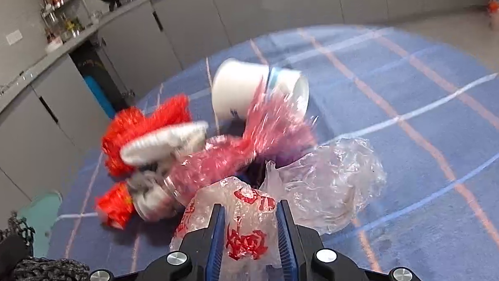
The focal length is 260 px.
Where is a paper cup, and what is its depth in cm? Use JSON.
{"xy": [235, 84], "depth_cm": 25.3}
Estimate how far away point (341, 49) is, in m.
0.344
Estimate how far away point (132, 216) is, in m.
0.233
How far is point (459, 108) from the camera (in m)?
0.191
